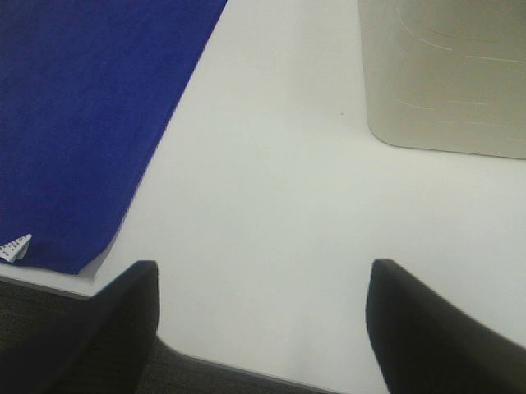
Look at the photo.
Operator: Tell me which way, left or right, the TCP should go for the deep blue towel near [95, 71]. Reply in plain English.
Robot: The side of the gripper that the deep blue towel near [95, 71] is on is the left.
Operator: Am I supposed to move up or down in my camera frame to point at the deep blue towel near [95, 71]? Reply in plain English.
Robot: In the gripper's camera frame, the direction toward the deep blue towel near [95, 71] is up.
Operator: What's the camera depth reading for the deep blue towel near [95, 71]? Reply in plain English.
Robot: The camera sees the deep blue towel near [95, 71] at a depth of 18.1 inches.
